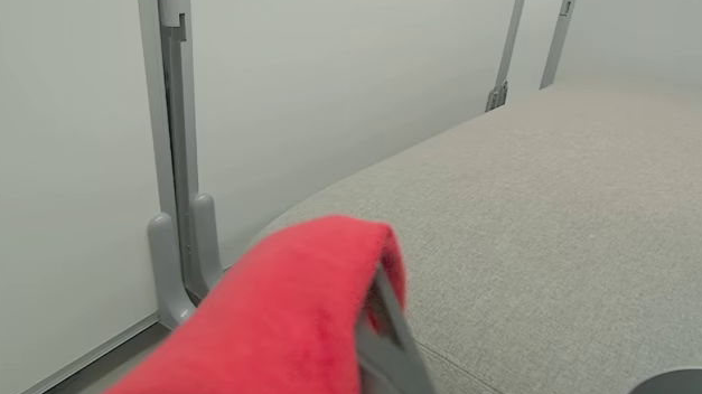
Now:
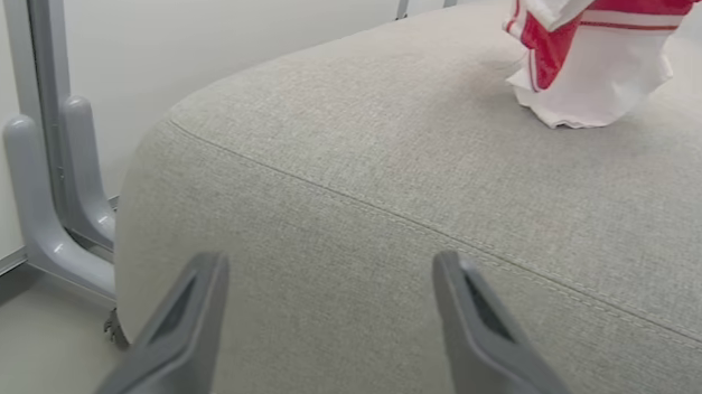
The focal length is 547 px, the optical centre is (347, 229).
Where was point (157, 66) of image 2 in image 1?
[268, 161]
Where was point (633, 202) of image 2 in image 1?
[620, 346]
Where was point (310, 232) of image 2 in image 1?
hidden
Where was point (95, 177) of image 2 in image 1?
[214, 254]
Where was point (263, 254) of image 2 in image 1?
hidden
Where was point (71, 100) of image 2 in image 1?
[198, 196]
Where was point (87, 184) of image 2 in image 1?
[208, 259]
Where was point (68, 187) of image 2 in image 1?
[193, 261]
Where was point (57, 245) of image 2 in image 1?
[182, 312]
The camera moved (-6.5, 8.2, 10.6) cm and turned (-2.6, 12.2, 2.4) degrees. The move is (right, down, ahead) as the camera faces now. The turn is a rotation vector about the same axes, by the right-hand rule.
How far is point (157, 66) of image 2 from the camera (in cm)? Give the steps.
In image 1: (268, 161)
Lens distortion: small
Corrected for the turn = (268, 161) rotated by (2.6, -12.2, -2.4) degrees = (139, 137)
Shift in y = 137 - 66 = 71 px
Pixels from centre = 137 - 229 = -92 px
Depth = (focal length * move down - pixels from centre * move ahead) / shift = (547 * 8.2 - (-92) * 10.6) / 71 = (4485.4 - (-975.2)) / 71 = 5460.6 / 71 = 76.9 cm
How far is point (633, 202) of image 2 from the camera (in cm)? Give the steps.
In image 1: (620, 346)
Lens distortion: small
Corrected for the turn = (620, 346) rotated by (2.6, -12.2, -2.4) degrees = (489, 304)
Shift in x = 489 - 633 = -144 px
Pixels from centre = 489 - 347 = 142 px
Depth = (focal length * move right - pixels from centre * move ahead) / shift = (547 * (-6.5) - 142 * 10.6) / (-144) = (-3555.5 - 1505.2) / (-144) = -5060.7 / (-144) = 35.1 cm
